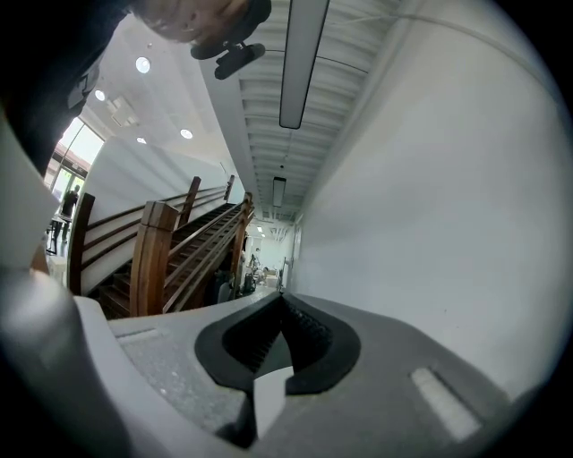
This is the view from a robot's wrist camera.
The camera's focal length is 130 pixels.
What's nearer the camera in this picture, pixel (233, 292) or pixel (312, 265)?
Pixel (312, 265)

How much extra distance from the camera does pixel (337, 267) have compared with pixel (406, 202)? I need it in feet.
1.9 ft

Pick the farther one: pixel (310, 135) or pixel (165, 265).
Pixel (310, 135)

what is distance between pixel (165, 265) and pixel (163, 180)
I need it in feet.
7.6 ft

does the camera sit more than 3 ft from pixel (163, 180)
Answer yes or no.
Yes

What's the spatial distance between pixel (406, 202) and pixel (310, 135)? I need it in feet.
4.7 ft

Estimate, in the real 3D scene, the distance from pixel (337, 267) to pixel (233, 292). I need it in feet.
6.6 ft

